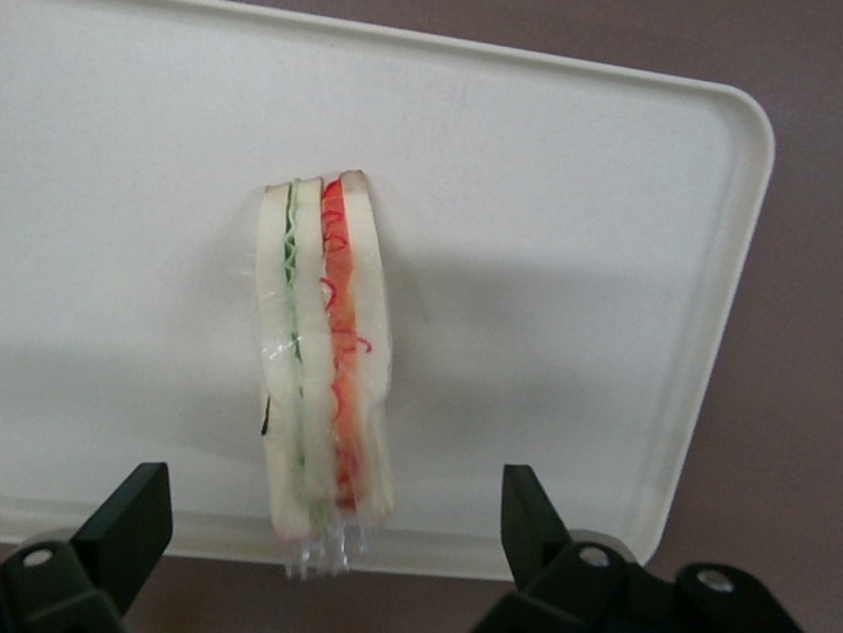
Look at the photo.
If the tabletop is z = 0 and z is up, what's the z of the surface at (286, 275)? It's 5.5 cm up.
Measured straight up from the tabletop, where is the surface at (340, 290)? Its height is 5.9 cm.
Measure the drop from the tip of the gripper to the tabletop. I'd estimate 11.8 cm.
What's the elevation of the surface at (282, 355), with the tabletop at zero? Its height is 7.2 cm.
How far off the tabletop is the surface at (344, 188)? Its height is 1.8 cm.
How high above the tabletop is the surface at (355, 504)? Its height is 9.4 cm.
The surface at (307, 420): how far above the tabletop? It's 8.4 cm up.
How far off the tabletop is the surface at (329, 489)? Its height is 9.2 cm.
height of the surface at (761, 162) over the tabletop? It's 0.0 cm up.
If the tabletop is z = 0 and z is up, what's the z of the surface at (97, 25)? It's 0.0 cm up.
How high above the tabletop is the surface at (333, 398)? It's 8.1 cm up.
